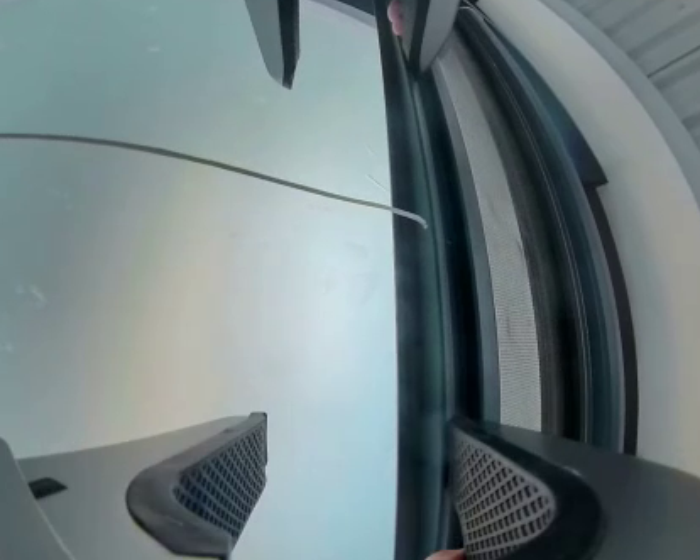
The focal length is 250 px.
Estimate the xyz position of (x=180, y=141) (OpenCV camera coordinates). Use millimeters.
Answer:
(-106, -88, 133)

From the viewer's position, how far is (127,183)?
113 millimetres

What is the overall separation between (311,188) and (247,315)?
9.4 centimetres

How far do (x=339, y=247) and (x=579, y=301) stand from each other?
6.48 inches

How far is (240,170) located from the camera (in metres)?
0.15

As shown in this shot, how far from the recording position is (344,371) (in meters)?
0.15

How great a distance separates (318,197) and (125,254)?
0.12m

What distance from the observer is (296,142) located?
0.567ft

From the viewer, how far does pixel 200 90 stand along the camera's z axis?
146 millimetres

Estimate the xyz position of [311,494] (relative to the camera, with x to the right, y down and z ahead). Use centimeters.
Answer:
(-2.2, 12.2, 11.8)

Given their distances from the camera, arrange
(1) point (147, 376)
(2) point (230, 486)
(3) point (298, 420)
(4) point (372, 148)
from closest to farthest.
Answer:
(2) point (230, 486), (1) point (147, 376), (3) point (298, 420), (4) point (372, 148)

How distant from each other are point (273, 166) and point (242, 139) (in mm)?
29

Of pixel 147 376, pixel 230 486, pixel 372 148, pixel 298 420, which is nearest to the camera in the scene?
pixel 230 486

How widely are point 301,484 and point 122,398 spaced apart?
0.10m

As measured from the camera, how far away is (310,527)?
11.1 centimetres

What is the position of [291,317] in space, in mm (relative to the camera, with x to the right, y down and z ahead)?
(-33, 21, 141)

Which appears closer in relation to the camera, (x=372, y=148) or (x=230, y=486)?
(x=230, y=486)

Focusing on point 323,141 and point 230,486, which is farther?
point 323,141

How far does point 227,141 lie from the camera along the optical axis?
14.8 cm

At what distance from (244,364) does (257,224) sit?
0.08m

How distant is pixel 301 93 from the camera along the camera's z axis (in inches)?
7.39

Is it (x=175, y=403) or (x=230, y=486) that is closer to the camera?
(x=230, y=486)

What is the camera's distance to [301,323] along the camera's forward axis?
143 millimetres
